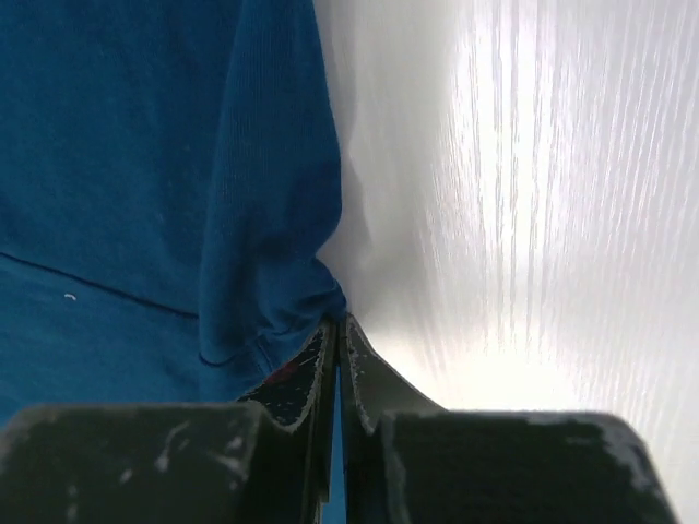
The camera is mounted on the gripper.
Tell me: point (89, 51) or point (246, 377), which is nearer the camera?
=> point (89, 51)
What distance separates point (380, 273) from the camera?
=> 13.7 cm
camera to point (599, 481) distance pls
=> 3.1 cm
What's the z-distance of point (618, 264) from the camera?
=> 12.6 cm
